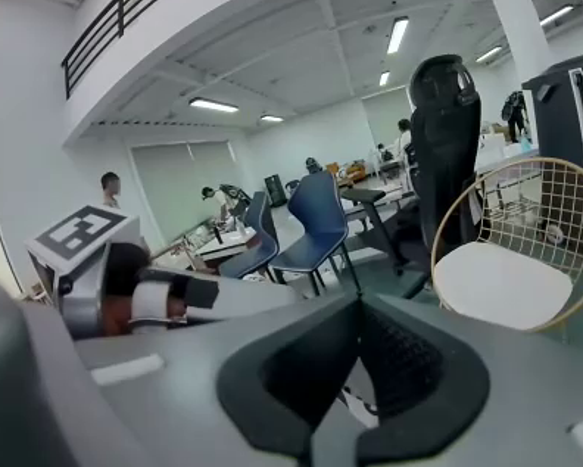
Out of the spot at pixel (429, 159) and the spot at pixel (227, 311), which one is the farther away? spot at pixel (429, 159)
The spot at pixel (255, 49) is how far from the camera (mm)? 2389
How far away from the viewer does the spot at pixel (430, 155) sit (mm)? 556
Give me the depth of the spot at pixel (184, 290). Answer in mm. 141
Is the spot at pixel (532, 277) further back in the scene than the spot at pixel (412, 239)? no
